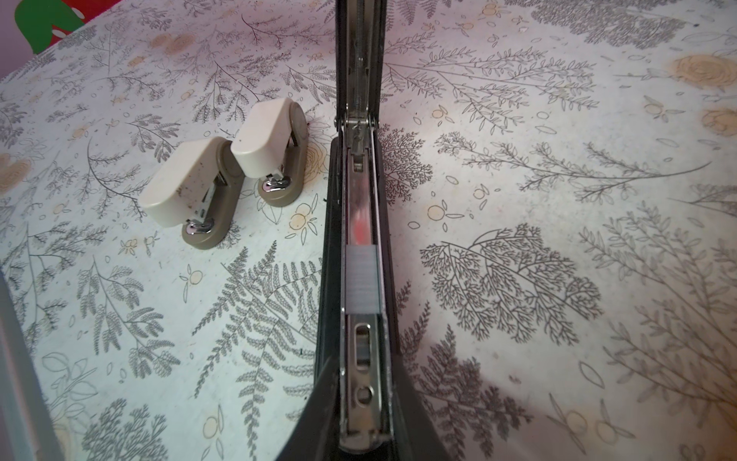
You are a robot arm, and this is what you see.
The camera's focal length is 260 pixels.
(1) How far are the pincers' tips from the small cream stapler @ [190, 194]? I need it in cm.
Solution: around 12.3cm
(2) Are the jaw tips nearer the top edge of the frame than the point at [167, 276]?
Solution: no
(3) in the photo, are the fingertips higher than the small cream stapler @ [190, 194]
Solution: no
